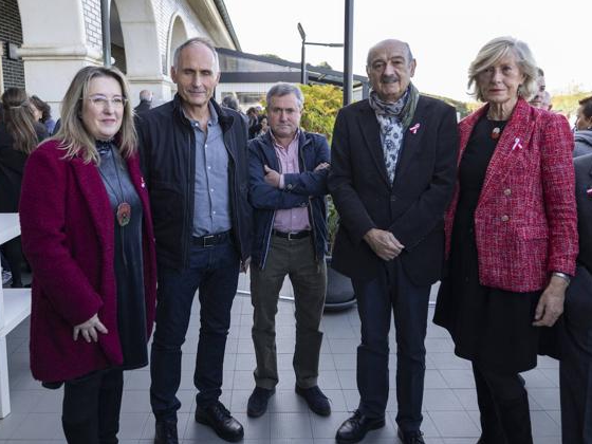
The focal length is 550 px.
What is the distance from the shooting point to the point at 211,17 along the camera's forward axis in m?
19.7

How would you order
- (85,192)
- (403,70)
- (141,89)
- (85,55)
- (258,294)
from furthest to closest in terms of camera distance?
(141,89) → (85,55) → (258,294) → (403,70) → (85,192)

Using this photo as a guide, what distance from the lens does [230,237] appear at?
2.86m

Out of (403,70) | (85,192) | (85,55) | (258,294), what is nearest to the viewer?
(85,192)

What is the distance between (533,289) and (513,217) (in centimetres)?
31

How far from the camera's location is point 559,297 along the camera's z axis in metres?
2.24

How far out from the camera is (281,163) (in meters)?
3.15

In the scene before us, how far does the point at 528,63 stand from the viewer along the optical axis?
7.61ft

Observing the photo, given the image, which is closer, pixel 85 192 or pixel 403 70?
pixel 85 192

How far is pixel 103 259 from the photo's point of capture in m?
2.16

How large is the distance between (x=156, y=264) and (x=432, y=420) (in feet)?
5.78

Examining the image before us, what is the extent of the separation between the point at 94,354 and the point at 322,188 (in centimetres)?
142

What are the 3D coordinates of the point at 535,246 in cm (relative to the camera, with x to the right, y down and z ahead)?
(98, 10, 229)

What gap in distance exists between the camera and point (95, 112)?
86.1 inches

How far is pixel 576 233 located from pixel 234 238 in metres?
1.57

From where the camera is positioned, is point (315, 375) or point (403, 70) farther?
point (315, 375)

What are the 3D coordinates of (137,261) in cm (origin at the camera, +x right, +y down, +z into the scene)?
(-68, 17, 236)

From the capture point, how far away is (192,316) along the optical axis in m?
4.88

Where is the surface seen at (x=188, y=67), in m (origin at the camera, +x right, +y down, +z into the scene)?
(-0.51, -0.74, 2.64)

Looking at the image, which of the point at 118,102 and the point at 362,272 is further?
the point at 362,272

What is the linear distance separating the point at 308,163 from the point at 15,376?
2420 mm

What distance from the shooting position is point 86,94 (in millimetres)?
2170

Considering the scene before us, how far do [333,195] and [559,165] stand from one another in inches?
40.8
